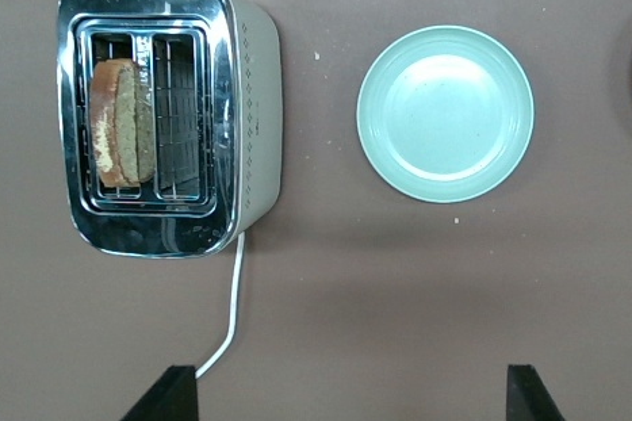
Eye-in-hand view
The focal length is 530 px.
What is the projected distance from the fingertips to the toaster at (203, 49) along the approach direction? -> 11.0 inches from the fingertips.
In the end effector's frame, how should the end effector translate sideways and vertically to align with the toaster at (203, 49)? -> Move the gripper 5.6 inches left and 5.7 inches up.
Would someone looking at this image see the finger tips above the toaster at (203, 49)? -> No.
